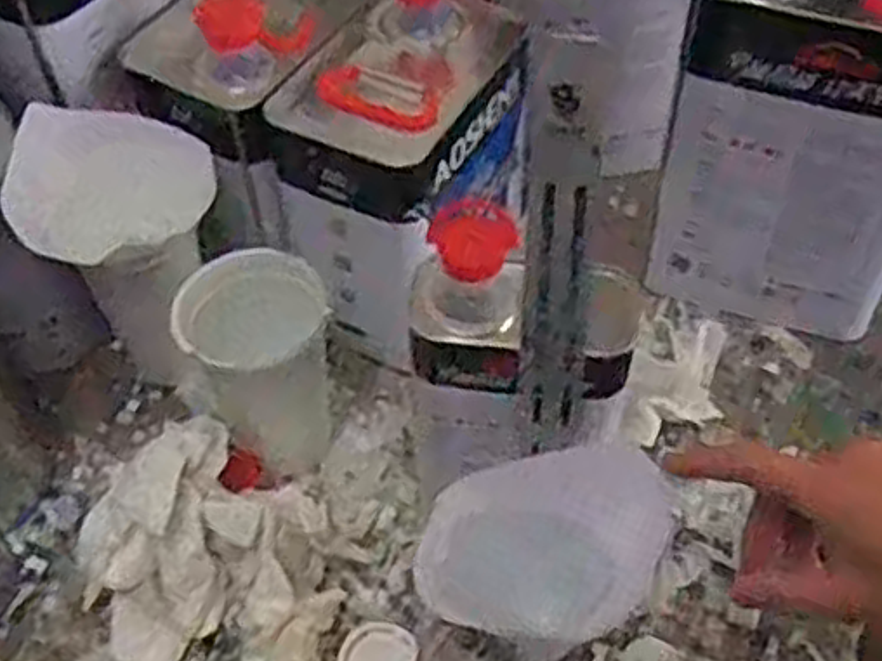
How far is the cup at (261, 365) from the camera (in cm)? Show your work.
Edge pixels: (274, 249), (275, 480)
True size ~ 13.9 cm
Size in pixels = sqrt((275 - 274)**2 + (480 - 249)**2) = 231 px
Focal length ~ 1080 px
Distance = focal length * true size / size in pixels = 1080 * 13.9 / 231 = 65.0 cm
